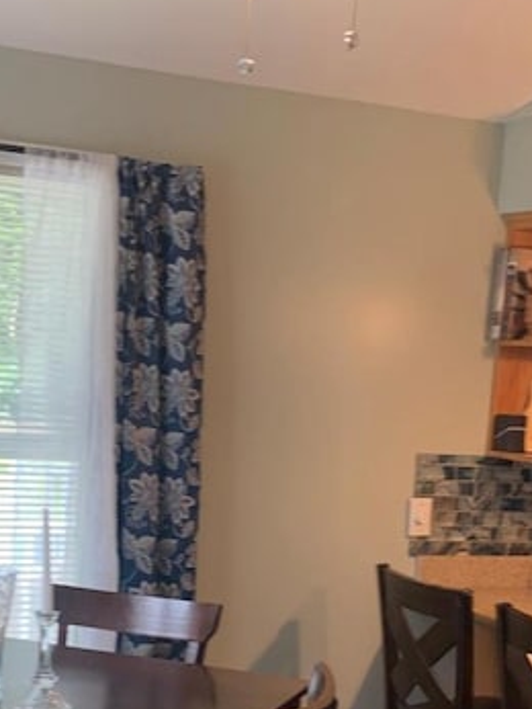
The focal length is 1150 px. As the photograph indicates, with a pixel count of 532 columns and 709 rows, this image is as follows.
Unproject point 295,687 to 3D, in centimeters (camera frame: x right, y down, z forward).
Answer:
(6, 69, 232)

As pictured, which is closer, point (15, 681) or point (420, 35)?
point (15, 681)

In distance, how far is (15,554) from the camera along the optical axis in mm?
3120

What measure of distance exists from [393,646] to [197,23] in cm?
177

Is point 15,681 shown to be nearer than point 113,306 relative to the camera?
Yes

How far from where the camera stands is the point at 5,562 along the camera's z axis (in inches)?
123

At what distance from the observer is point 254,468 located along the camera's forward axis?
341 centimetres

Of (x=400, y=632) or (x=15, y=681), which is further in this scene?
(x=400, y=632)

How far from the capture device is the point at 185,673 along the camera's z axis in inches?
95.1

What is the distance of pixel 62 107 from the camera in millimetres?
3231

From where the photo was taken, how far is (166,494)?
320cm

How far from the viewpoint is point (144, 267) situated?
10.5 ft

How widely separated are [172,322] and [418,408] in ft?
2.84

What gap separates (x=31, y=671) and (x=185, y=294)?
1193 mm

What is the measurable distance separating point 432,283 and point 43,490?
1.36 metres

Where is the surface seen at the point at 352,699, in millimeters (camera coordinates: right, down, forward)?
(275, 1086, 3539)

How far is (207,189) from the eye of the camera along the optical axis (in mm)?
3378

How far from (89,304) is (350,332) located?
83cm

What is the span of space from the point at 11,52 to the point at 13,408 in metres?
0.94

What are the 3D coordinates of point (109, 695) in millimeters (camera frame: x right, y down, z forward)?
(-312, 677, 2227)

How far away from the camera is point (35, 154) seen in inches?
123
